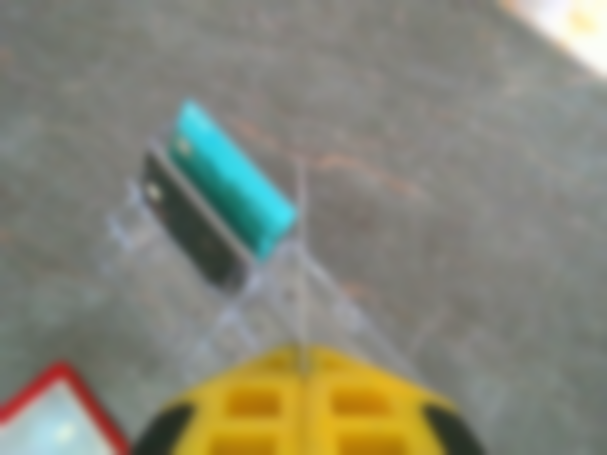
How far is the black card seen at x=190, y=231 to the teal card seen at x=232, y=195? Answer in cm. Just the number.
3.5

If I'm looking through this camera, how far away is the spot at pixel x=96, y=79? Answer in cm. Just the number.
33.8

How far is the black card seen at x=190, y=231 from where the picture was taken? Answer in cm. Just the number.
21.7

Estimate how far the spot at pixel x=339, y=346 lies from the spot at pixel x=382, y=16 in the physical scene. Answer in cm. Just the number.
33.3

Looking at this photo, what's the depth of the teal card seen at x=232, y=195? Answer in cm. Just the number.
20.6

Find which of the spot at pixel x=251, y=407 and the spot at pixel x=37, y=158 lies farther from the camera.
spot at pixel x=37, y=158

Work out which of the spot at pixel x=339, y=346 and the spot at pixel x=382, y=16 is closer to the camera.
spot at pixel x=339, y=346

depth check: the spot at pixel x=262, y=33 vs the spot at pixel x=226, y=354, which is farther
spot at pixel x=262, y=33

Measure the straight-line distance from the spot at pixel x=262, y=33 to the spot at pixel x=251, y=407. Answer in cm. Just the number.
37.4

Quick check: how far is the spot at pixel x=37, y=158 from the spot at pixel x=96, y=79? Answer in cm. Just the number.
9.0

